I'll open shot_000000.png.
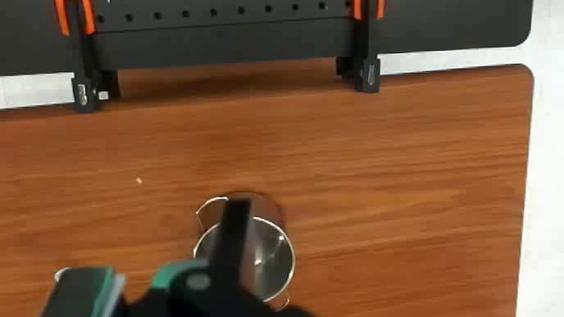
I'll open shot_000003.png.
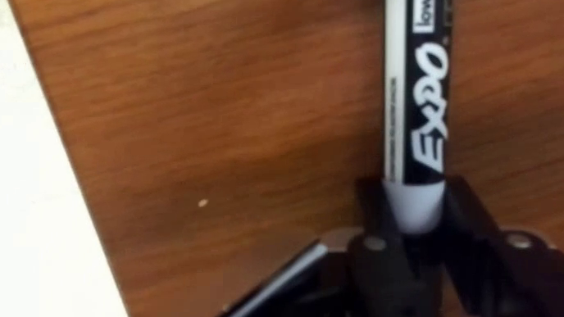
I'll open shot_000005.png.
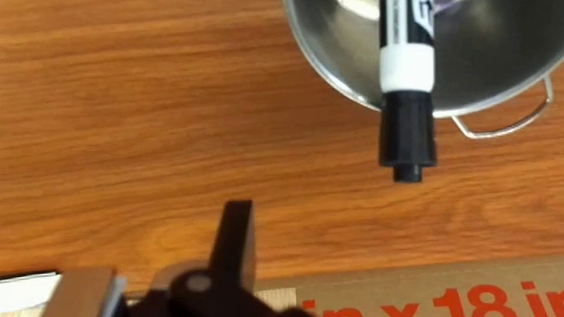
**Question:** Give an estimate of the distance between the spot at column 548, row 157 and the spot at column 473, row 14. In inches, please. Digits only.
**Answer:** 4.5

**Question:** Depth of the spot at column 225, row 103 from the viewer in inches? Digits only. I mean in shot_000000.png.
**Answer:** 22.8

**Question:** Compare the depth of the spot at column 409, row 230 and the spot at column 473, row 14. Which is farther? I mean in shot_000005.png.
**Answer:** spot at column 409, row 230

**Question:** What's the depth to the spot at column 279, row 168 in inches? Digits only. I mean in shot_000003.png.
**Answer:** 6.9

